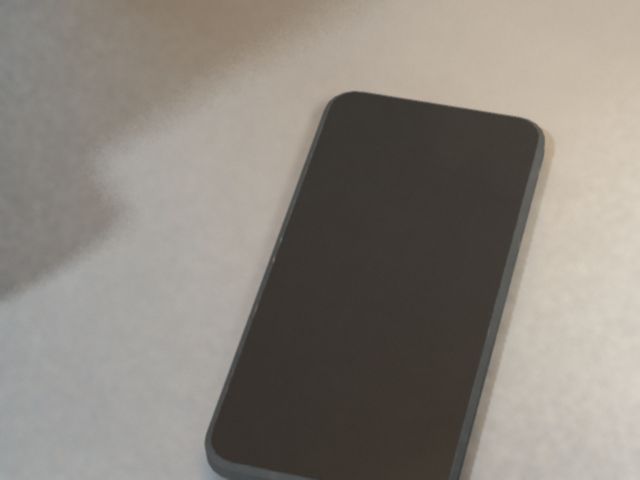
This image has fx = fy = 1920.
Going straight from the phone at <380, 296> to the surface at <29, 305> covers 4.2 inches.
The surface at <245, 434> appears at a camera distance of 20.9 inches.
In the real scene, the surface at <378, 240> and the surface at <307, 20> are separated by 4.2 inches, point to point.
